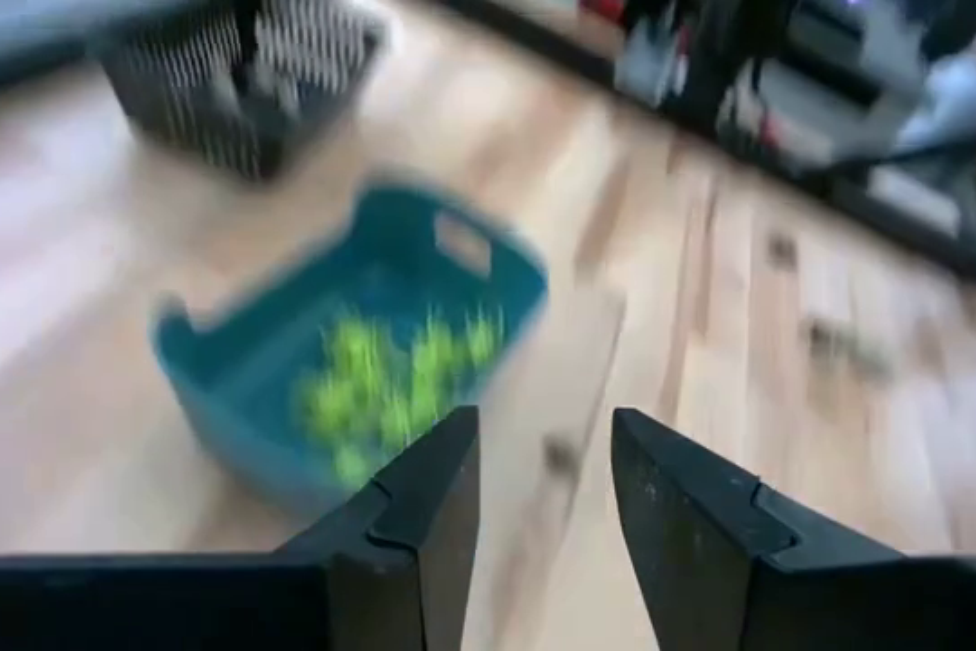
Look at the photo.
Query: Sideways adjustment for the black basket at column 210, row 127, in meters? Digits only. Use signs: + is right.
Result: -0.159
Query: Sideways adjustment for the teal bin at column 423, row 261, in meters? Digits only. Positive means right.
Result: -0.048
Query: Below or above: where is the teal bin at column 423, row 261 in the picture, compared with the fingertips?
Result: above
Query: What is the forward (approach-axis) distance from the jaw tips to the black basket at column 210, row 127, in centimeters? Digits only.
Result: 22.2
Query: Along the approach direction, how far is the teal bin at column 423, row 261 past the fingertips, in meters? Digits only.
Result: 0.200
